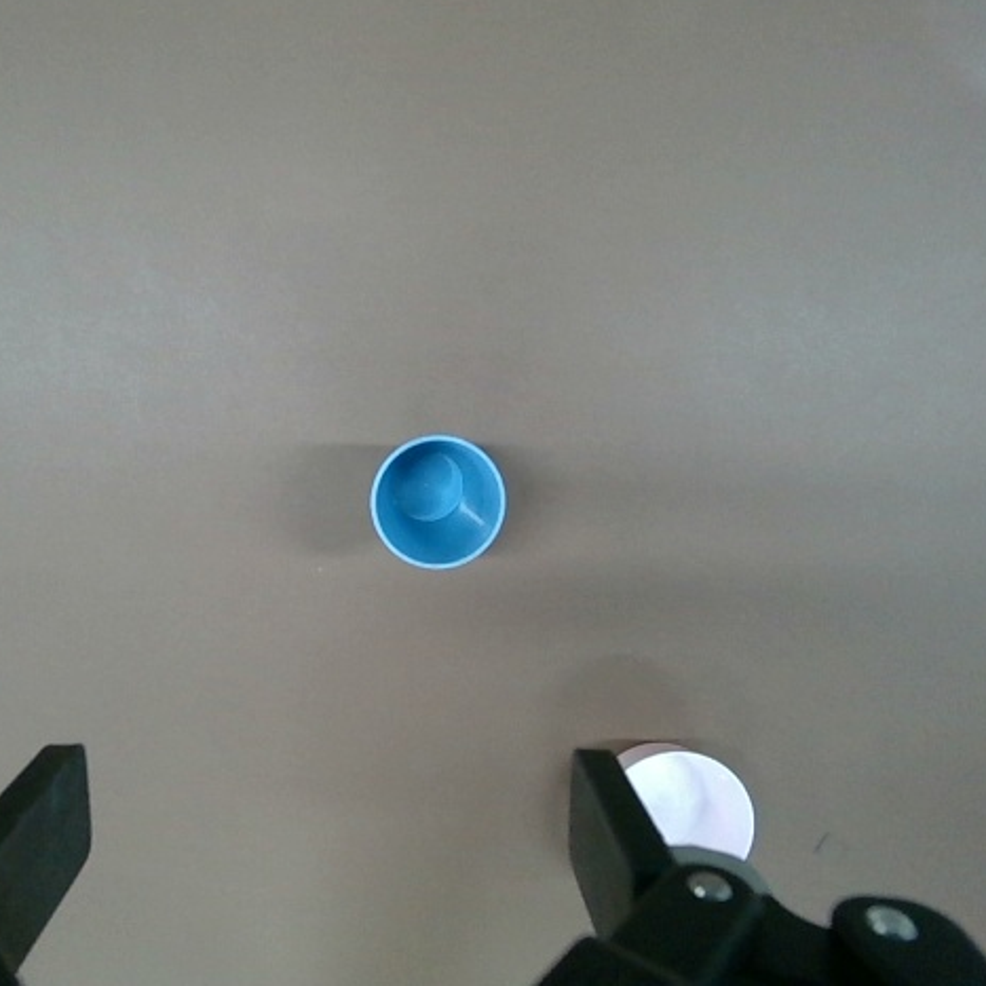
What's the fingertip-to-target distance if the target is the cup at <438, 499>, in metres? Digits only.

0.445

